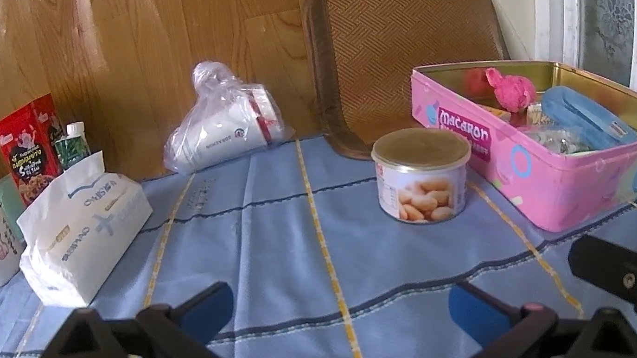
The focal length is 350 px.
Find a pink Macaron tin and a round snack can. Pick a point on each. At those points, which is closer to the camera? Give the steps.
Pink Macaron tin: at (565, 188), depth ~ 22.7 cm
Round snack can: at (420, 176), depth ~ 26.3 cm
Comparison: 22.7 < 26.3
Answer: pink Macaron tin
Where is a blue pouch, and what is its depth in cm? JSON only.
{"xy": [589, 118], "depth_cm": 31.4}
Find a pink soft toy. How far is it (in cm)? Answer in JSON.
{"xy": [512, 95], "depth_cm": 45.1}
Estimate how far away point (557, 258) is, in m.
0.23
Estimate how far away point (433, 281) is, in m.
0.23
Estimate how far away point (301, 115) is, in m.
0.54
